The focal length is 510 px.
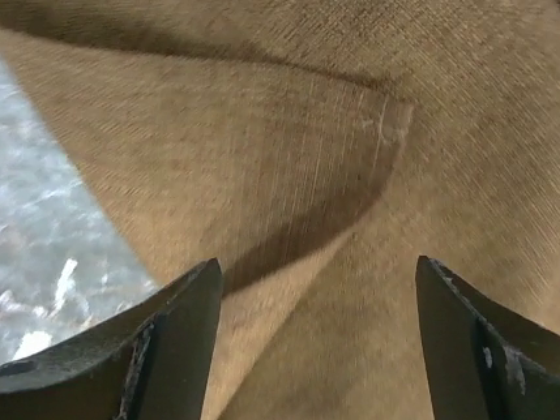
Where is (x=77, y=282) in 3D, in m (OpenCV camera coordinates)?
(-0.079, 0.028, 0.207)

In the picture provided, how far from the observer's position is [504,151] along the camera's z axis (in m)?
0.161

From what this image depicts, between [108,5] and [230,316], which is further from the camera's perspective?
[230,316]

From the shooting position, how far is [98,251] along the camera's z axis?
0.655ft

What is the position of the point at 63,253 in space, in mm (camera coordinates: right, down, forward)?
(-81, 16, 199)

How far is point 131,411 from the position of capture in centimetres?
8.4

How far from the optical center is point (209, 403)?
20.1 centimetres

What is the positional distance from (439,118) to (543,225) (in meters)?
0.051

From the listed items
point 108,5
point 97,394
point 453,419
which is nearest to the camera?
point 97,394

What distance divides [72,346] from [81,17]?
10.4cm

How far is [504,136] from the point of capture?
15.9cm

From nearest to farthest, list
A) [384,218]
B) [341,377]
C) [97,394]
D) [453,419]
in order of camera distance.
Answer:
[97,394]
[453,419]
[384,218]
[341,377]

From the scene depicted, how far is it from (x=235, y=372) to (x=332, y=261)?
2.21 inches

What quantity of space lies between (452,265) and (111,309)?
0.450 feet

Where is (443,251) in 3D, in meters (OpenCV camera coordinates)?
(0.058, 0.015, 0.176)

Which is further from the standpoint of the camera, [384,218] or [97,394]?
[384,218]

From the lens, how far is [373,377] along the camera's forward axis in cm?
19.4

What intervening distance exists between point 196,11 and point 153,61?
2.0cm

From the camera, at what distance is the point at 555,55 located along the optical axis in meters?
0.147

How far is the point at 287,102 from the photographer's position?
0.530ft

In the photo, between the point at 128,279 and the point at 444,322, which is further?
the point at 128,279

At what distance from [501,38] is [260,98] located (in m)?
0.075

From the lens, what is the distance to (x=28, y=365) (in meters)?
0.078
